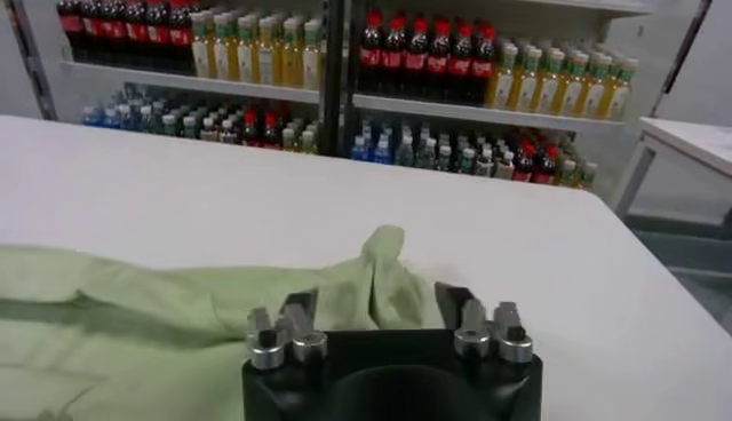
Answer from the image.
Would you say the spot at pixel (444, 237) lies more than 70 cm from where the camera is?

No

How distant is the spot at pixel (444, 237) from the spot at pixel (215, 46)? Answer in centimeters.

I'd say 113.5 cm.

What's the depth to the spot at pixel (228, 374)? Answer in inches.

Its depth is about 9.8 in.

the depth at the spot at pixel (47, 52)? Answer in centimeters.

Depth: 126.4 cm.

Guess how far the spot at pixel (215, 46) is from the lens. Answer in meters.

1.219 m.

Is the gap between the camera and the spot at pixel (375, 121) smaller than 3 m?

Yes

